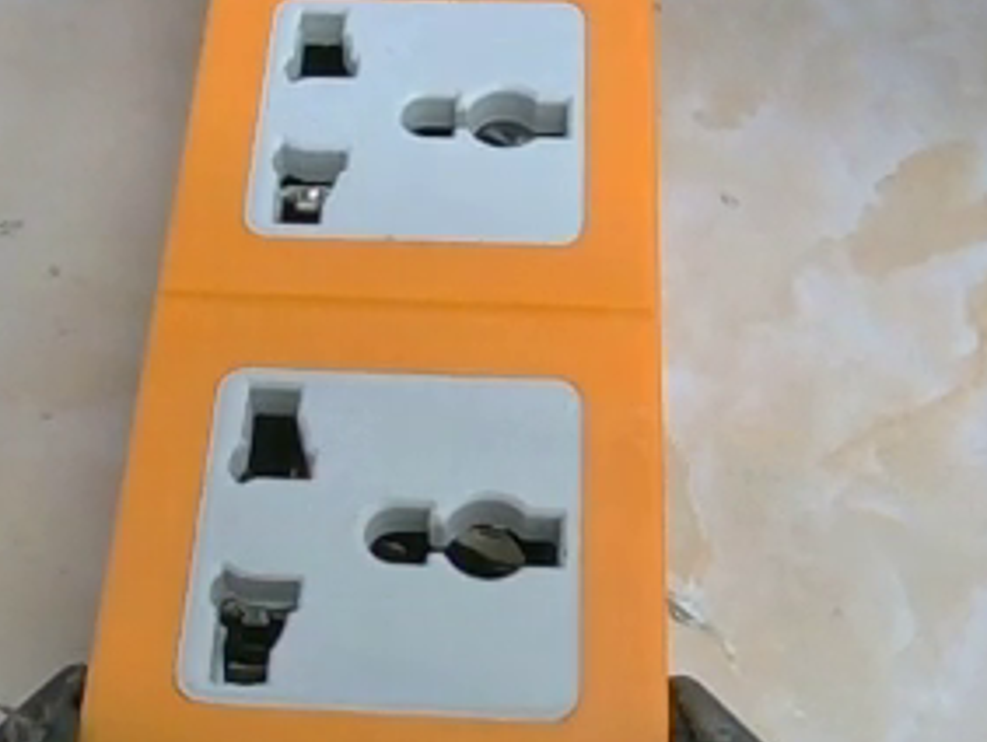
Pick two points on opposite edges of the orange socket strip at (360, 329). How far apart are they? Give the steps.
Actual span ≈ 4.7 cm
Opposite edges: (155, 329), (656, 329)
Apparent span = 656 - 155 = 501 px
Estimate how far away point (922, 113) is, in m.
0.213
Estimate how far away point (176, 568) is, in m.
0.131
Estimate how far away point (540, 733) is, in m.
0.122
